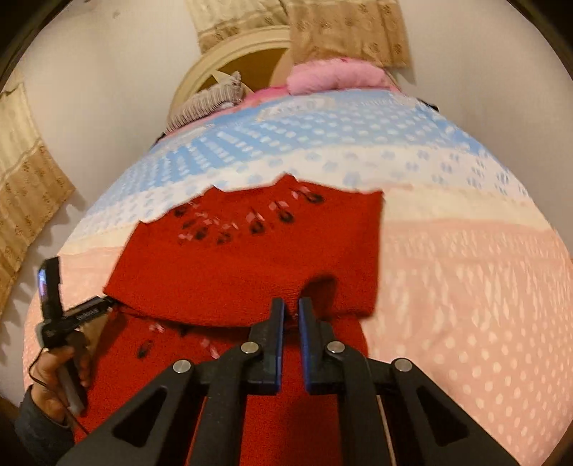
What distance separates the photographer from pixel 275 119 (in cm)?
66.4

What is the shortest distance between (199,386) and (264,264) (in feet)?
0.571

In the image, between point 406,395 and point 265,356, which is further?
point 265,356

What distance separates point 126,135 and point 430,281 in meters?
2.536

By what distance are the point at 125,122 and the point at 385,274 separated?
8.355 ft

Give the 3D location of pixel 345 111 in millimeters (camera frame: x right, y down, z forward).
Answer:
(178, -429, 589)

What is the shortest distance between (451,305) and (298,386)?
5.93 inches

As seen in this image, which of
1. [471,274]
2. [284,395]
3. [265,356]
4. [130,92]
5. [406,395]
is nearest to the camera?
[406,395]

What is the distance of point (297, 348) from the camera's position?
159 millimetres

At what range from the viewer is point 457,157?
0.309 meters

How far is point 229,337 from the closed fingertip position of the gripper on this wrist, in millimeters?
86

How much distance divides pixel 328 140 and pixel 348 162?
12.4 cm

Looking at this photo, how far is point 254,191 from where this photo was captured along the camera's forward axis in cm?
34.6

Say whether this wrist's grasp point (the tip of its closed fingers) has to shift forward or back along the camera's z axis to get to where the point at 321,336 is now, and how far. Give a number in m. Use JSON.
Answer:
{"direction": "back", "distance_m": 0.042}

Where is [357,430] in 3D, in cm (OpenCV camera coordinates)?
(1.7, 4.6, 3.9)

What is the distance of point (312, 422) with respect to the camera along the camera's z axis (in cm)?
11.6

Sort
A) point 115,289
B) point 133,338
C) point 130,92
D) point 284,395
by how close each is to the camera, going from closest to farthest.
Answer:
1. point 284,395
2. point 133,338
3. point 115,289
4. point 130,92

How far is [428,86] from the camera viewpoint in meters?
1.079

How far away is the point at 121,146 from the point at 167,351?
90.84 inches

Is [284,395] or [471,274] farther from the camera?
[471,274]

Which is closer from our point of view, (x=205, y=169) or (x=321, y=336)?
(x=321, y=336)

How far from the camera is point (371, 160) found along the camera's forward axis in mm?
341

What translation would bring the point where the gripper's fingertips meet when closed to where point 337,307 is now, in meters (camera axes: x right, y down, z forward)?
(0.038, 0.013, 0.043)

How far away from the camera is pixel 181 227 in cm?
33.8

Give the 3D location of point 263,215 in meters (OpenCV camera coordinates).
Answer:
(-0.036, -0.043, 0.302)

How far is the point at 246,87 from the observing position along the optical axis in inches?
52.21

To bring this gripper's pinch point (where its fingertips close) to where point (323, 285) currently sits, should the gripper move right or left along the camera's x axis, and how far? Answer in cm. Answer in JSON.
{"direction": "right", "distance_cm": 2.8}
